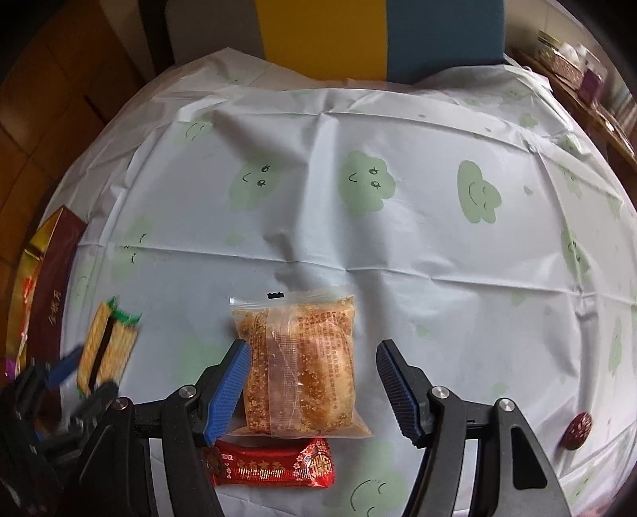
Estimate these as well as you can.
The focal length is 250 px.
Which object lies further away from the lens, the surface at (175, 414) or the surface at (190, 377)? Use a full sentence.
Comparing how far the surface at (175, 414) and the surface at (190, 377) are from the camera, the farther is the surface at (190, 377).
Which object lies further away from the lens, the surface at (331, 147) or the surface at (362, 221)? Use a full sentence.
Comparing how far the surface at (331, 147) and the surface at (362, 221) are from the camera, the farther is the surface at (331, 147).
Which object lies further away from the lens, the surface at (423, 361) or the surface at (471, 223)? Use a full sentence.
Comparing how far the surface at (423, 361) and the surface at (471, 223) are from the camera, the farther is the surface at (471, 223).
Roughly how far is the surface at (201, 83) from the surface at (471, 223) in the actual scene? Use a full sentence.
In the real scene, the surface at (201, 83) and the surface at (471, 223) are separated by 550 millimeters, point to point.
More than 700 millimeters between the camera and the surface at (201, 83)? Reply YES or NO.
NO
